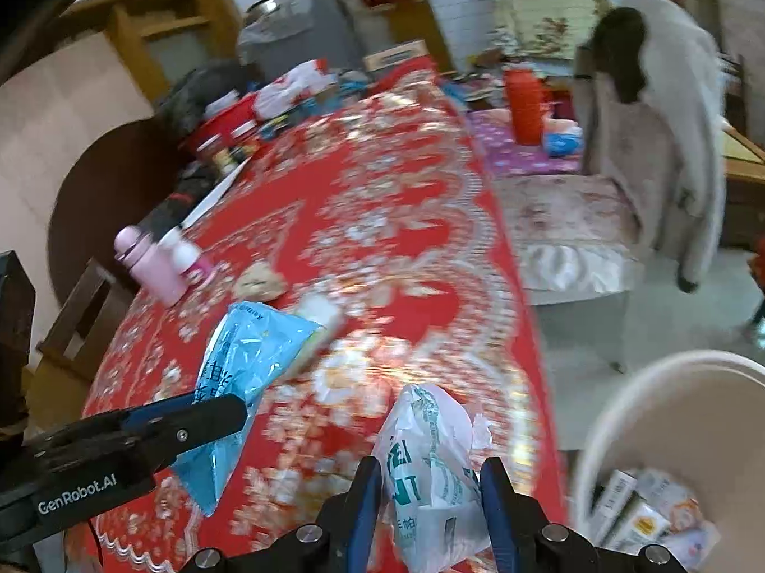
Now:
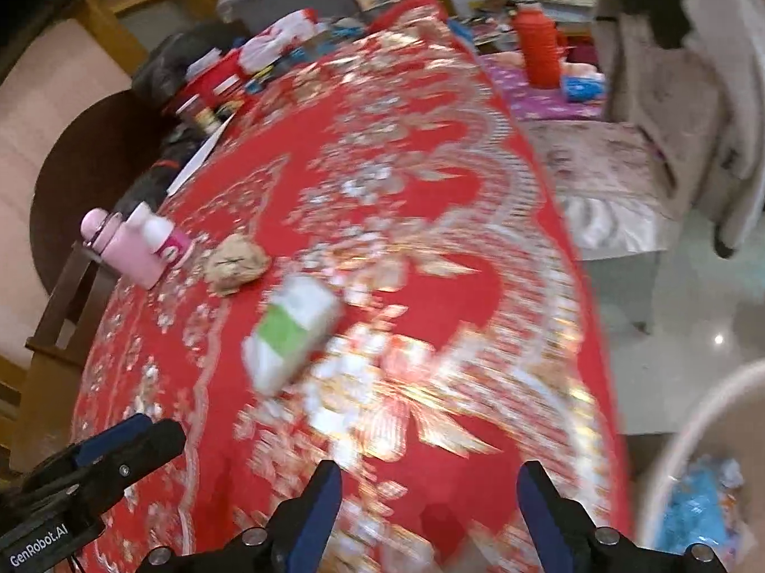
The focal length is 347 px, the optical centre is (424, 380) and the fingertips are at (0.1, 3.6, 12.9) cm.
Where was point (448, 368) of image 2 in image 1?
[419, 356]
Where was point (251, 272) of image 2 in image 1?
[273, 292]
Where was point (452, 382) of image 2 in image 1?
[422, 365]
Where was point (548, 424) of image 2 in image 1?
[489, 389]
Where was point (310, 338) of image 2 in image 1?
[320, 339]
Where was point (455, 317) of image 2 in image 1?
[426, 323]
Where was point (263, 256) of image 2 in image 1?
[282, 281]
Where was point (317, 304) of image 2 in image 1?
[327, 314]
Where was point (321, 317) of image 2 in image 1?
[329, 324]
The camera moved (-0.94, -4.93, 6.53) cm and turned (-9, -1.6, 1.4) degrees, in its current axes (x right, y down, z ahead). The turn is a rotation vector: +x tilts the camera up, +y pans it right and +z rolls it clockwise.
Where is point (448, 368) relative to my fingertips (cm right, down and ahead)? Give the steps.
In image 1: (419, 356)
Lens distortion: small
With the camera's turn undone = (419, 356) rotated by (9, 1.6, -1.4) degrees = (427, 300)
Shift in y = 300 - 368 = -68 px
Pixels from centre = 300 - 380 = -80 px
Depth = (focal length * move down - pixels from centre * move ahead) / shift = (347 * (-4.93) - (-80) * 6.53) / (-68) = (-1710.71 - (-522.4)) / (-68) = -1188.31 / (-68) = 17.5 cm
Right of the camera = (x - centre x) * depth / focal length = (448 - 424) * 17.5 / 347 = 1.2 cm
Down from the camera = (y - centre y) * depth / focal length = (368 - 380) * 17.5 / 347 = -0.6 cm
Offset = (right, down, depth) - fingertips = (1.2, -0.6, 17.5) - (0.1, 3.6, 12.9) = (1.1, -4.2, 4.6) cm
Between the fingers? no
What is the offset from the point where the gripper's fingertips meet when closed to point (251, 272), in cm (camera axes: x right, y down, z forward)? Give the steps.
In image 1: (273, 292)
Lens distortion: too large to triangulate
Estimated depth ≈ 25.5 cm
Right of the camera ≈ -14.5 cm
Down from the camera ≈ -9.1 cm
Offset = (right, down, depth) - fingertips = (-14.5, -9.1, 25.5) - (0.1, 3.6, 12.9) = (-14.6, -12.7, 12.6) cm
Between the fingers? no
